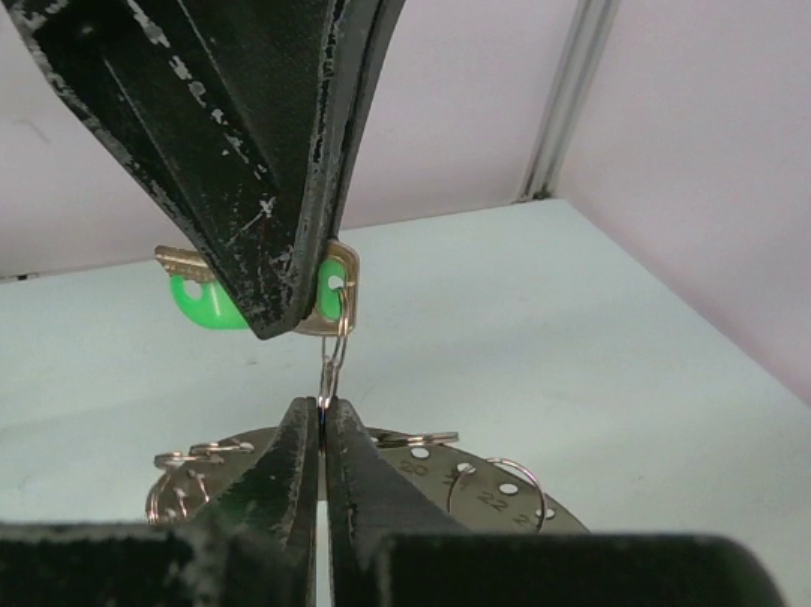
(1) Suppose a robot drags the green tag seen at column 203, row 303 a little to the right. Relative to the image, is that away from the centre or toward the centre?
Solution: toward the centre
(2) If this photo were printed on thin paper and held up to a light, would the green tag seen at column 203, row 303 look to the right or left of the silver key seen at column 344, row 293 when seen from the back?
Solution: right
